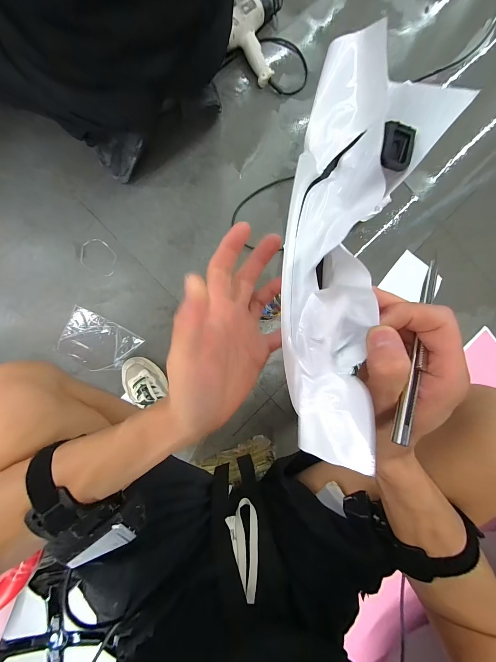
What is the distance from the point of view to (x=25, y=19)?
1.116 feet

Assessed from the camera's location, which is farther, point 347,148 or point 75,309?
point 75,309

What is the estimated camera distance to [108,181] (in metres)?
0.70

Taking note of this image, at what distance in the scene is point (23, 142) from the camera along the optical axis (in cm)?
66.3

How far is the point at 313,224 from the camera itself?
0.17 metres

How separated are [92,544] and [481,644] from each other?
1.234 ft

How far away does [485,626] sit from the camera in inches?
9.56

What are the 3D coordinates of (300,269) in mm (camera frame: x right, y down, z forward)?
(39, -45, 187)

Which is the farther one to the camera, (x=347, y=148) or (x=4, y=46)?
(x=4, y=46)

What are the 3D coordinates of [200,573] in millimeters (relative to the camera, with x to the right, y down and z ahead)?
(-68, 348, 362)

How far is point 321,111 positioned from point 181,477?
0.53m

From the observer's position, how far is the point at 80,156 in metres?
0.67

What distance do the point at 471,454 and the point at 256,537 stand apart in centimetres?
30.7

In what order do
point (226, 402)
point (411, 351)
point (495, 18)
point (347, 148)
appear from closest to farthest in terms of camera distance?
point (347, 148) < point (411, 351) < point (226, 402) < point (495, 18)

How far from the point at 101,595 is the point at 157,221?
0.79m

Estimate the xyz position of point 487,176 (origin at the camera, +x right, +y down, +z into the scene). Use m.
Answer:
(0.764, -0.493, 0.803)

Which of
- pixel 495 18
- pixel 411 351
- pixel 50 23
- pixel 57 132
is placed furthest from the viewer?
pixel 495 18

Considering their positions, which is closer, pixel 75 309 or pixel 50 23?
pixel 50 23

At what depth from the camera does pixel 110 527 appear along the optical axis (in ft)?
0.73

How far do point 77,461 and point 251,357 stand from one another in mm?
168

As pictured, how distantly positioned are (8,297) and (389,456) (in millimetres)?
927

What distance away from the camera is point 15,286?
0.69m

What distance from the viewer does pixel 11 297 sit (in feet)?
2.26
